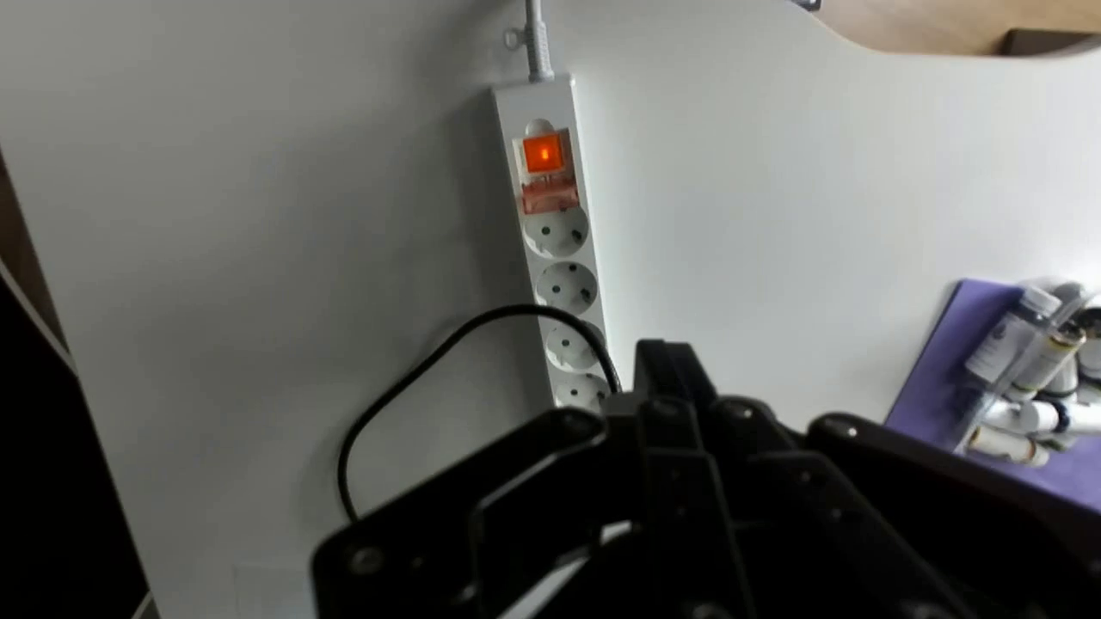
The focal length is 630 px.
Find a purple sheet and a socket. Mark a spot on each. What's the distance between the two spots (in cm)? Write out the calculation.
Purple sheet: pixel (923, 418), depth ≈ 51.4 cm
Socket: pixel (568, 280), depth ≈ 41.1 cm
Gap across the image ≈ 31.0 cm
Depth gap = 51.4 - 41.1 = 10.3 cm
Distance = sqrt(gap across the image^2 + depth gap^2) = sqrt(31.0^2 + 10.3^2) = 32.7 cm
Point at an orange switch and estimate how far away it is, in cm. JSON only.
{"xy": [540, 147], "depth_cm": 37.4}
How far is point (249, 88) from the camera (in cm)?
39.2
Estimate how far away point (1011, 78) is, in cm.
40.6
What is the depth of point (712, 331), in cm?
47.7
